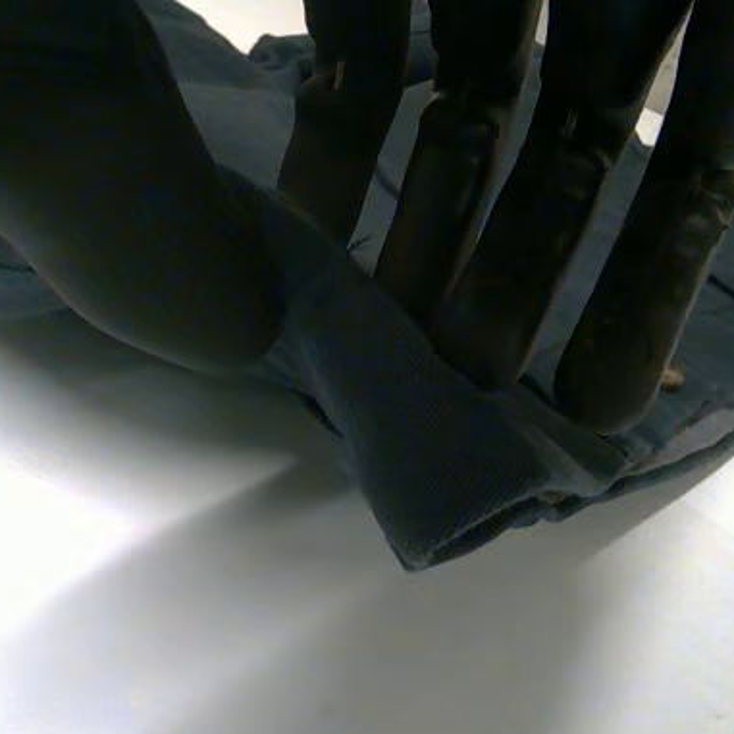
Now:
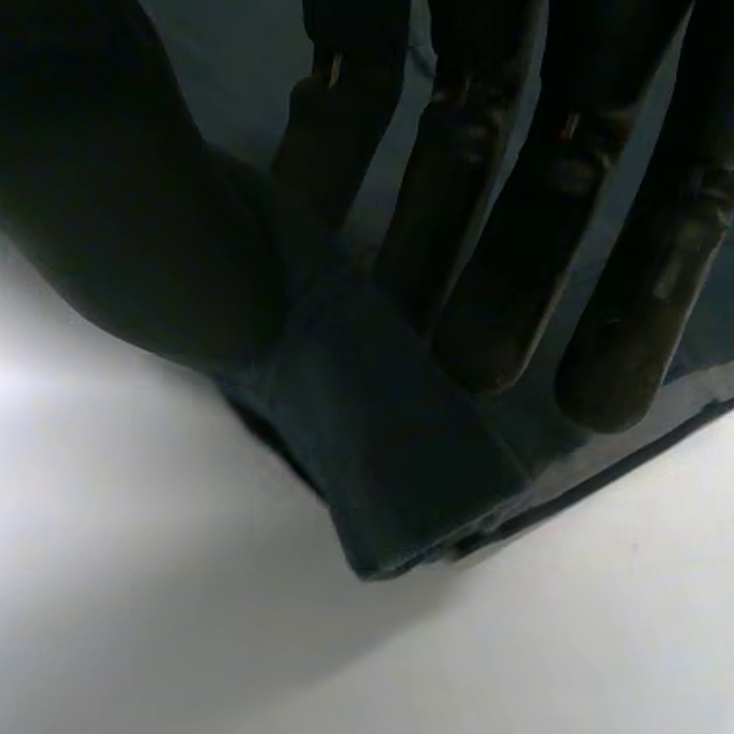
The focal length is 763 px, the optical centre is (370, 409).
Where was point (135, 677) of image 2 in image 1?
out of view
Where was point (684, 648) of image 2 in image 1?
out of view
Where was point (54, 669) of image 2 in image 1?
out of view
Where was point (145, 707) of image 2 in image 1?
out of view
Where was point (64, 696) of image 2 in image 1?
out of view
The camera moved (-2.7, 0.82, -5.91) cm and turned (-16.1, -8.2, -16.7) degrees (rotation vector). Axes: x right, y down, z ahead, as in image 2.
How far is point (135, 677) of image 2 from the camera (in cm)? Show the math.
Same point in image 1: out of view, so can't triangulate
Depth ≈ 14.2 cm
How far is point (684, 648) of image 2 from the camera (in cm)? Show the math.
Same point in image 1: out of view, so can't triangulate
Depth ≈ 18.6 cm
